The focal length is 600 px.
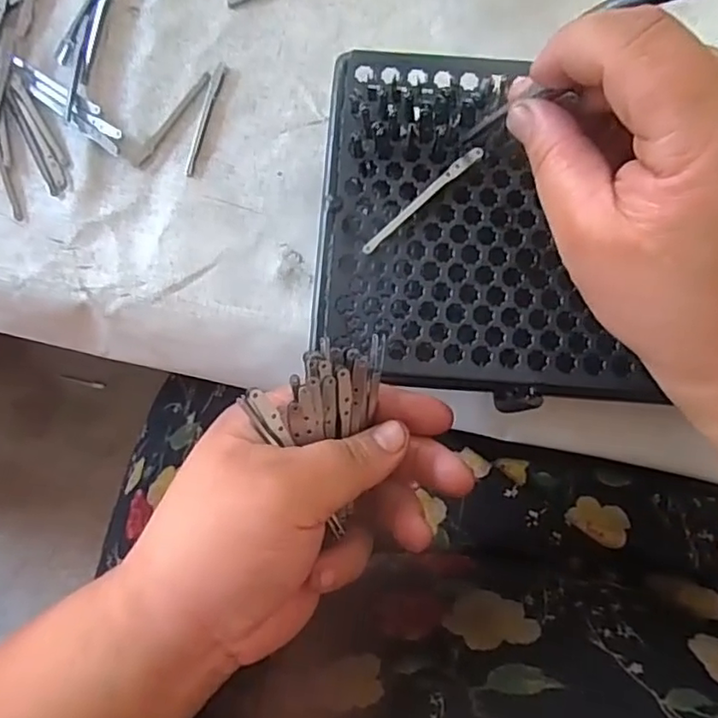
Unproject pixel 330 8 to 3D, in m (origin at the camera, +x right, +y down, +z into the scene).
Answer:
(-0.017, -0.203, 0.348)

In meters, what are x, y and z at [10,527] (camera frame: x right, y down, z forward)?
(-0.485, 0.235, 0.838)

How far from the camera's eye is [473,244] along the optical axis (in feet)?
0.867

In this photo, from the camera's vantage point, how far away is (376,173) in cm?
26.7

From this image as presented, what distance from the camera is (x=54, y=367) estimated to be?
831 millimetres

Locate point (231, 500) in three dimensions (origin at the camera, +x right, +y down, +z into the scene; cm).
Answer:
(-4.3, 4.7, 20.0)

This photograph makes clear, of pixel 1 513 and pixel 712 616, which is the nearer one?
pixel 712 616

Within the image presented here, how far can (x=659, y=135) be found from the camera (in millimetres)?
162

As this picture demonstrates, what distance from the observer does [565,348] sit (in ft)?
0.844

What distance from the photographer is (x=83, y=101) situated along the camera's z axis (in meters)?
0.339

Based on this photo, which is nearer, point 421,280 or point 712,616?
point 421,280

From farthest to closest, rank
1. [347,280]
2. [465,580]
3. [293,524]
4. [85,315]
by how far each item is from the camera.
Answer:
[85,315] > [465,580] > [347,280] > [293,524]

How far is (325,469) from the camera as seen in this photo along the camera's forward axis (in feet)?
0.697

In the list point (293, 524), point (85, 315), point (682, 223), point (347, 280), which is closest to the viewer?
point (682, 223)

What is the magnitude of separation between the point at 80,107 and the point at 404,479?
274 mm

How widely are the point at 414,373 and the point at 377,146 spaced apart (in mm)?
102

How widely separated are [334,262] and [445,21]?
18.6 centimetres

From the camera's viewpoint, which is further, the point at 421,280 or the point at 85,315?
the point at 85,315

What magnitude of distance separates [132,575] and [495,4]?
350 millimetres

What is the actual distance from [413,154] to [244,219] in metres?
0.113

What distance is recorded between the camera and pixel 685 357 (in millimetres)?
191

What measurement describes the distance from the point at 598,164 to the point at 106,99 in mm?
279

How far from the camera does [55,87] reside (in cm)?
34.1
